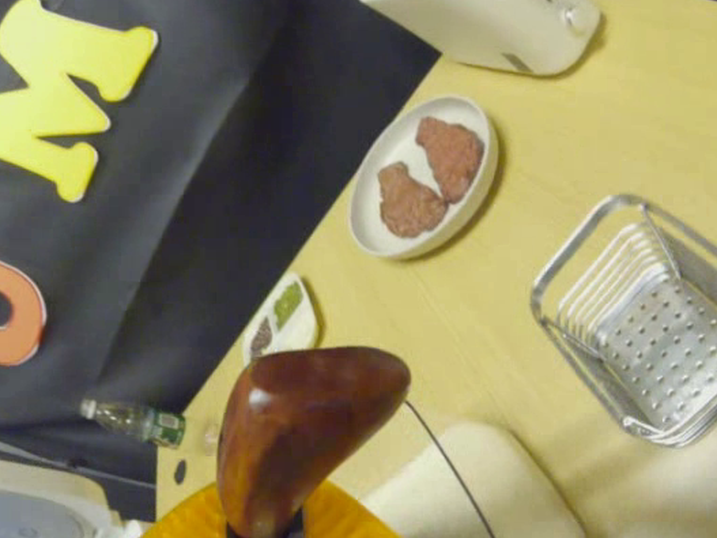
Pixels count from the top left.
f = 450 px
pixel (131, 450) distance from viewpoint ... 92.5 cm.
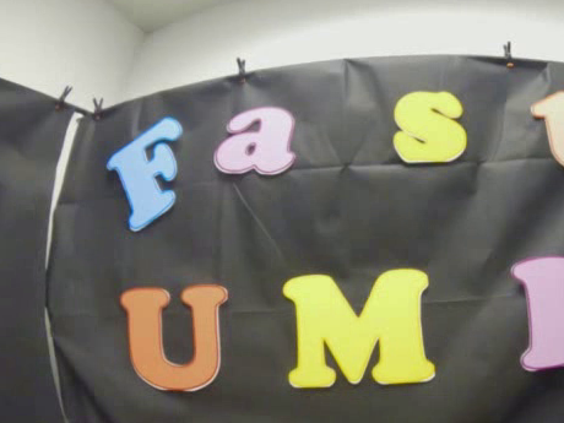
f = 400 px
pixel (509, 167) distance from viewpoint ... 95.6 cm.
